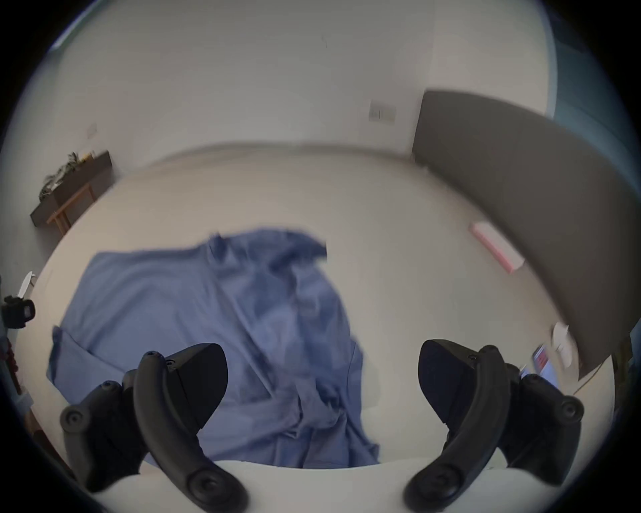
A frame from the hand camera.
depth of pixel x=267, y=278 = 26.1 centimetres
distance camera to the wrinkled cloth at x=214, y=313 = 23.5 centimetres
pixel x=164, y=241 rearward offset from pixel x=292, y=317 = 10.7 centimetres
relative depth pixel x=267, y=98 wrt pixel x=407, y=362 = 58.1 centimetres
